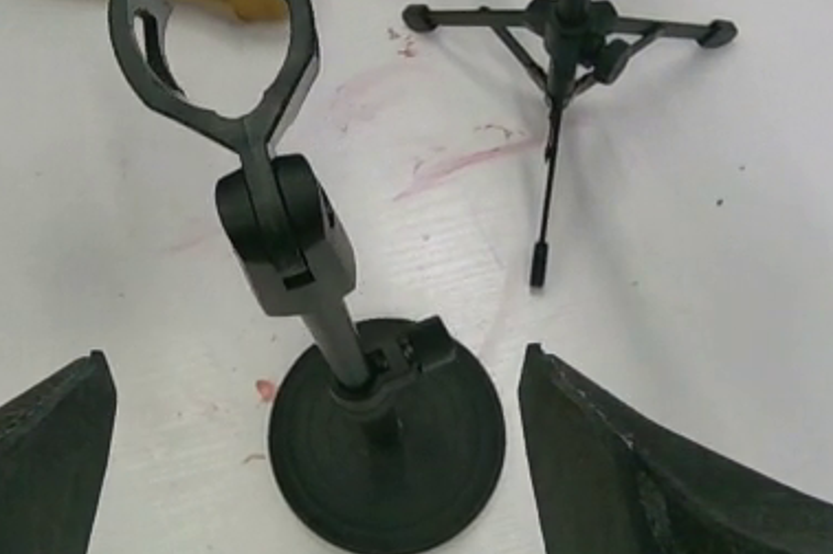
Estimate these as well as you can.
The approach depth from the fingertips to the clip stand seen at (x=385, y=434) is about 4.7 in.
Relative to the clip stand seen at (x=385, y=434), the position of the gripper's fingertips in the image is higher.
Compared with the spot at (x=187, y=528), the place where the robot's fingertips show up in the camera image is higher.
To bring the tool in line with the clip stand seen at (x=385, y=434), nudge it right.
